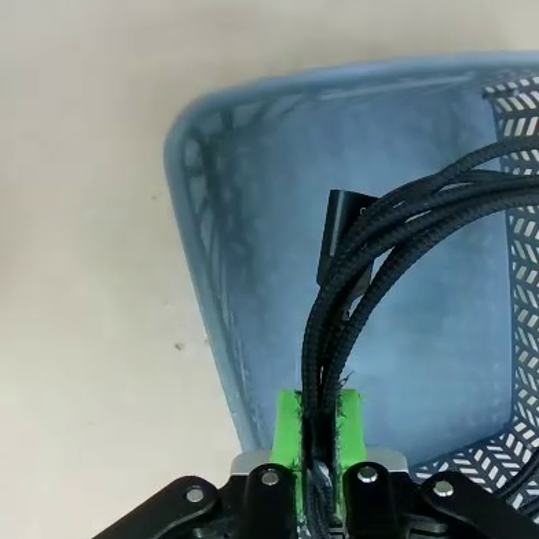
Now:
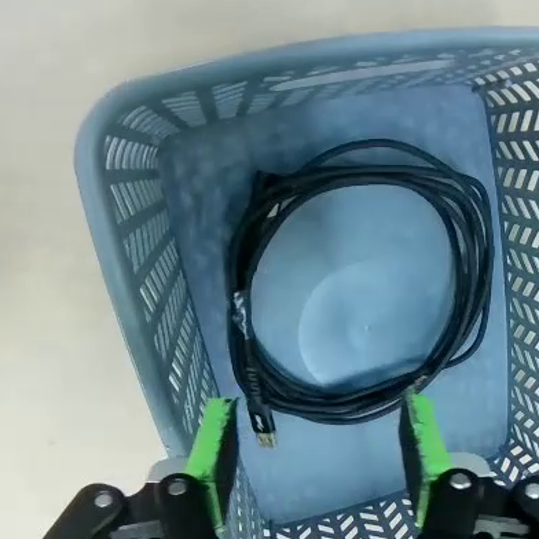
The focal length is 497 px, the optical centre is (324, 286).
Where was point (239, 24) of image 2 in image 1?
[276, 33]
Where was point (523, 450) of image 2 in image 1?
[526, 426]
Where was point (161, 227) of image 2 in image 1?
[210, 219]
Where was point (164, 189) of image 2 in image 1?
[206, 184]
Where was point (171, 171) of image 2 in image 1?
[211, 167]
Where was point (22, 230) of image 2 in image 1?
[67, 221]
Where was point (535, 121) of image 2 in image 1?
out of view
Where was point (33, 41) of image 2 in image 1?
[79, 43]
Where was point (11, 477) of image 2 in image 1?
[45, 461]
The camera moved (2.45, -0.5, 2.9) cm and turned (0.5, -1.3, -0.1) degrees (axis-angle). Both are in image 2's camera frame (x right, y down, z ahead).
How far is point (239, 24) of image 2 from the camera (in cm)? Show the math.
In image 1: (276, 33)
Lens distortion: too large to triangulate
Depth ≈ 24.9 cm
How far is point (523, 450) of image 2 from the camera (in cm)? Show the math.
In image 1: (526, 426)
Lens distortion: too large to triangulate
Depth ≈ 34.7 cm
